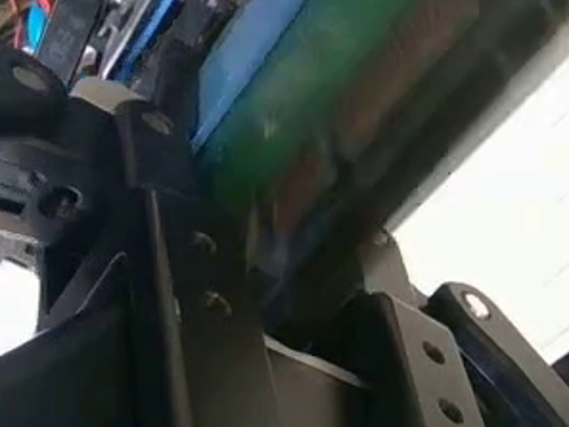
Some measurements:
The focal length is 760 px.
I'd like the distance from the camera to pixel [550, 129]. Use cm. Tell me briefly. Close to 40.3 cm.
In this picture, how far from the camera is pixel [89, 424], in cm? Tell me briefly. I'd estimate 7.5 cm.
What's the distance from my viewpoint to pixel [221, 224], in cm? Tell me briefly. Depth: 10.2 cm.
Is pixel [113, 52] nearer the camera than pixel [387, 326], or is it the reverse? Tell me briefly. Pixel [387, 326], by the look of it.
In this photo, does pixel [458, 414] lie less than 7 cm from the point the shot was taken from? no
